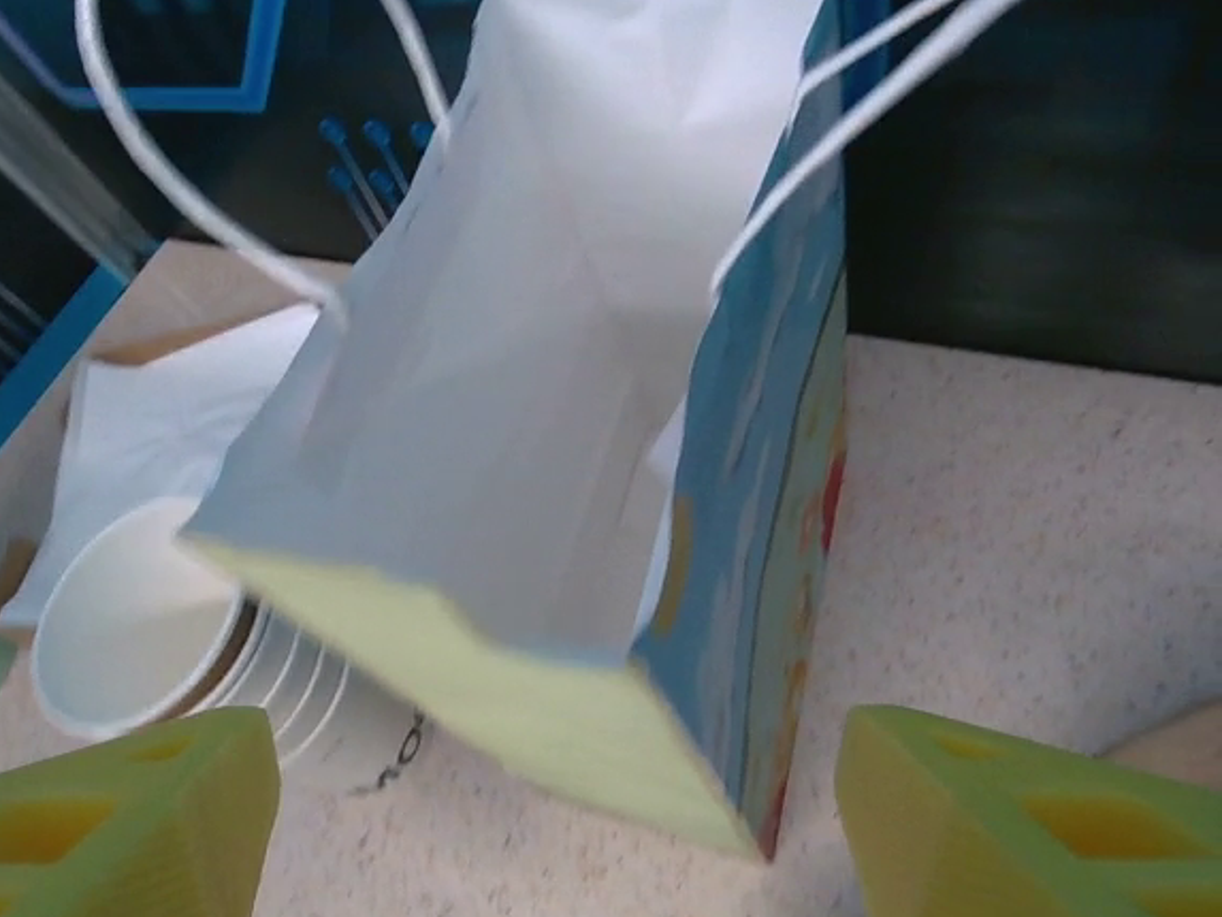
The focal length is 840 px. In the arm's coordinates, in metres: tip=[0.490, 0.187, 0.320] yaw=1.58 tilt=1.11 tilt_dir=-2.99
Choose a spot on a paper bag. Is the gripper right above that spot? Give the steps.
Paper bag: pixel (561, 344)
Spot straight below the gripper: below the image
Offset right in the image ≈ -0.043 m
Offset up in the image ≈ 0.216 m
Image right, in the arm's axes = (cos(yaw), sin(yaw)) = (cos(1.58), sin(1.58)) = (-0.009, 1.000)
Image up, in the arm's axes = (-sin(yaw), cos(yaw)) = (-1.000, -0.009)
Move = offset right × image right + offset up × image up = -0.043 × (-0.009, 1.000) + 0.216 × (-1.000, -0.009) = (-0.216, -0.045) m
Goal = tip + move = (0.490, 0.187) + (-0.216, -0.045) = (0.274, 0.142) m
Distance to move = √((-0.216)² + (-0.045)²) = 0.221 m
Lined up (within 0.02 m)? 0.221 ≥ 0.02, so no
